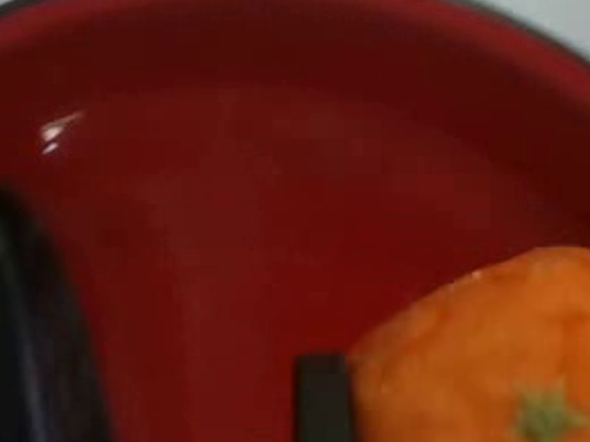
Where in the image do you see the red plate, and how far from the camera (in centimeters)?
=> x=262, y=150, 29.4 centimetres
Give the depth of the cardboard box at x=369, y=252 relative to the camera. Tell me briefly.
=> I can't answer that: there isn't a cardboard box in the photo.
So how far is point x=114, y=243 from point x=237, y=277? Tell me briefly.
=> That's roughly 2.7 centimetres.
